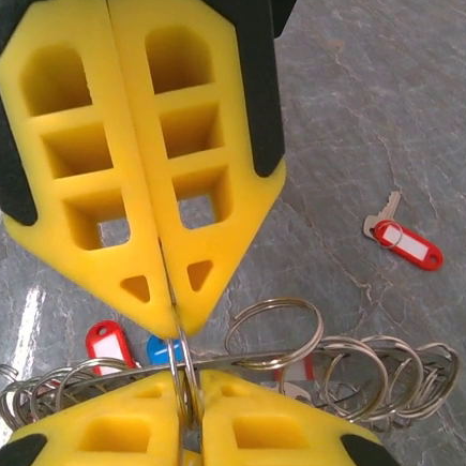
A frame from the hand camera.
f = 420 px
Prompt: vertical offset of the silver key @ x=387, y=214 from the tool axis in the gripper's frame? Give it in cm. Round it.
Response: down by 5 centimetres

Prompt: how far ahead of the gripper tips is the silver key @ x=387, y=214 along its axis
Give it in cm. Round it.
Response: about 21 centimetres

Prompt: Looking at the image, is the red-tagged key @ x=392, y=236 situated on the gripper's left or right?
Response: right

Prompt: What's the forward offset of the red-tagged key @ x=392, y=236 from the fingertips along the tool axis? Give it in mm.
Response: about 187 millimetres

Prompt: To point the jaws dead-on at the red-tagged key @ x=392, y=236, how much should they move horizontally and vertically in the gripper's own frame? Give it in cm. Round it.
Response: right by 14 centimetres and down by 5 centimetres

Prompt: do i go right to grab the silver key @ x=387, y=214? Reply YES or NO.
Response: YES

